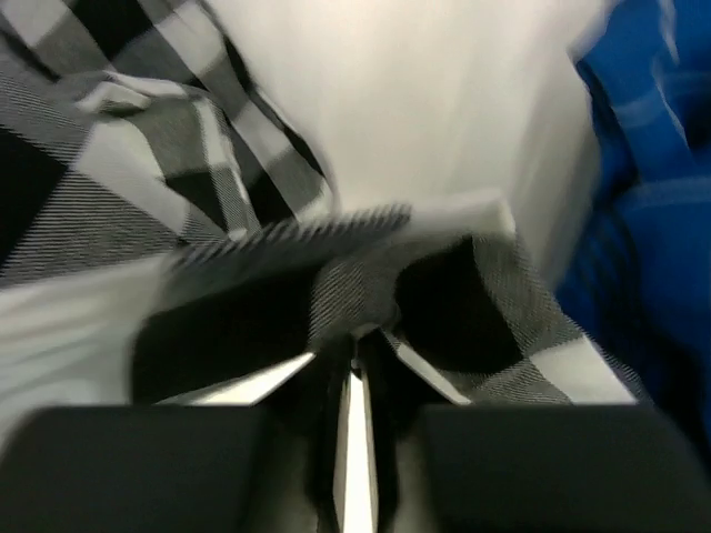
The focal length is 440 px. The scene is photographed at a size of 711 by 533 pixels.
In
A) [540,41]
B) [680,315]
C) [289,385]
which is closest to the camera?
[289,385]

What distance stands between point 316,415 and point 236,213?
0.18 metres

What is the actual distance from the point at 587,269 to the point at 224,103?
0.24 meters

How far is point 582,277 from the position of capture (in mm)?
192

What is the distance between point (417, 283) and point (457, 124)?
20.0cm

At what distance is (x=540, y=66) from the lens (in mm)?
280

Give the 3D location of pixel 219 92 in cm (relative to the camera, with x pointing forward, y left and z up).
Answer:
(29.0, 9.4, 12.0)

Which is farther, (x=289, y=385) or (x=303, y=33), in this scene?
(x=303, y=33)

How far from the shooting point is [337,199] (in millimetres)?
302

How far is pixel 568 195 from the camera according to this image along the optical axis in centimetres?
28.8

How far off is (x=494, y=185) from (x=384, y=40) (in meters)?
0.12

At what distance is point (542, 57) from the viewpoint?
0.28 meters

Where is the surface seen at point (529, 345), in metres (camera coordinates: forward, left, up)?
(0.107, -0.042, -0.018)

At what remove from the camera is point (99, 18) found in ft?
0.95

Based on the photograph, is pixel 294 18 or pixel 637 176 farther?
pixel 294 18

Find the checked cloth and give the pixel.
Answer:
(133, 189)

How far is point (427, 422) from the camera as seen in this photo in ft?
0.13

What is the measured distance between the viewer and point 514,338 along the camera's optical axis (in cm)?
10.9
